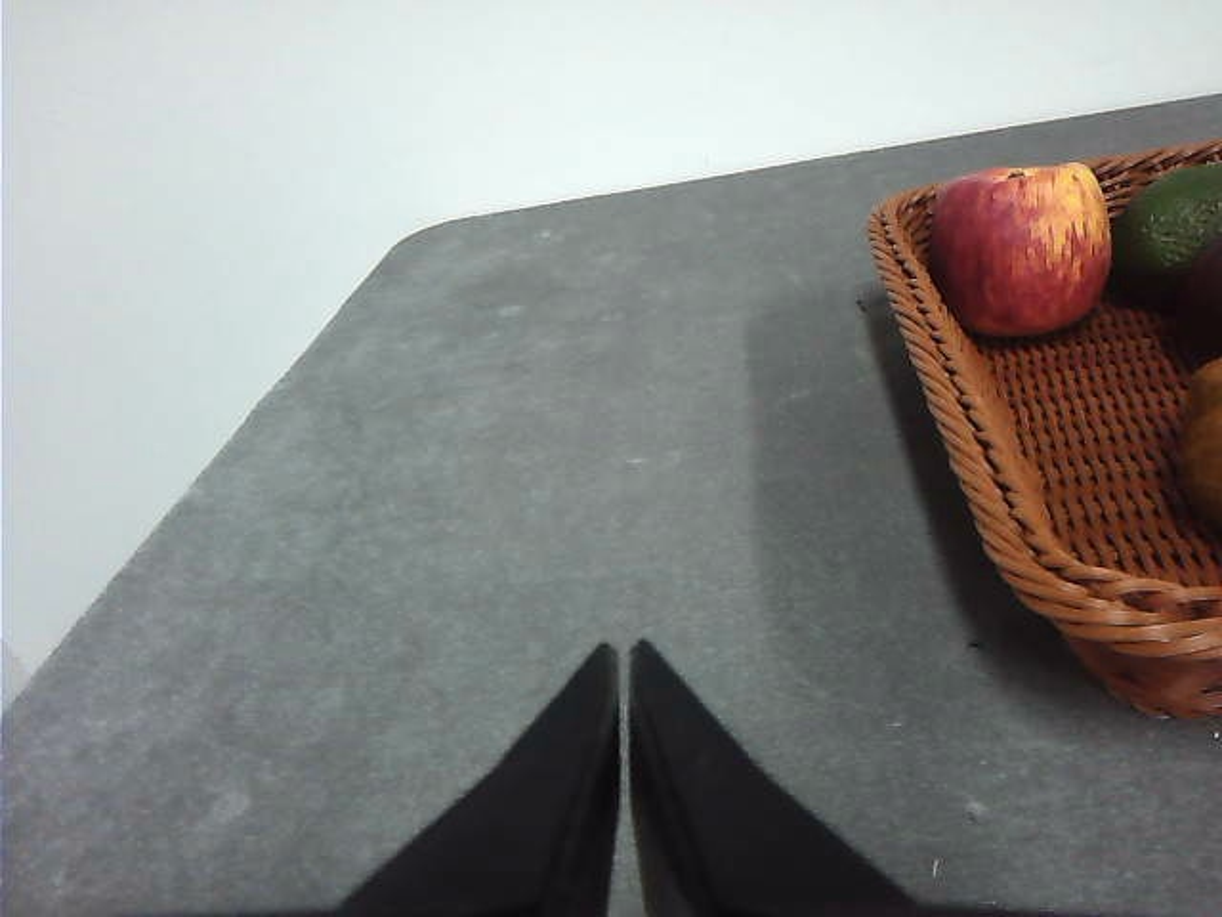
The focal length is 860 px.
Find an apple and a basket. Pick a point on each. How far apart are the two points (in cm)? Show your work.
Apple: pixel (1020, 239), depth ≈ 34.2 cm
Basket: pixel (1058, 425), depth ≈ 32.5 cm
Difference in the image plane ≈ 7.4 cm
Depth difference = 34.2 − 32.5 = 1.7 cm
Distance = √(difference in the image plane² + depth difference²) = √(7.4² + 1.7²) = 7.6 cm
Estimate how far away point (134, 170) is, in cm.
73.8
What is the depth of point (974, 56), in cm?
63.7
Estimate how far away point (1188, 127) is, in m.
0.587
